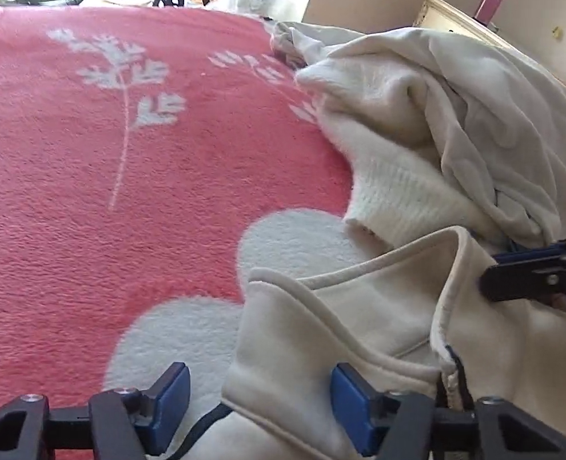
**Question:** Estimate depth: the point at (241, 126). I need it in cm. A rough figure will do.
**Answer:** approximately 29 cm

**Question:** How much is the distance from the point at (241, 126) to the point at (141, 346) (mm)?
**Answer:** approximately 182 mm

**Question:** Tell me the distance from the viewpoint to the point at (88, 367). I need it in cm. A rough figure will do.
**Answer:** approximately 14 cm

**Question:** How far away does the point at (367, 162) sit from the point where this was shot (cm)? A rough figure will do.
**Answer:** approximately 27 cm

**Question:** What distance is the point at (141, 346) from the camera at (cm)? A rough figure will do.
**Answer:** approximately 15 cm

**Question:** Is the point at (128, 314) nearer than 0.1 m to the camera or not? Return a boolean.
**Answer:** false

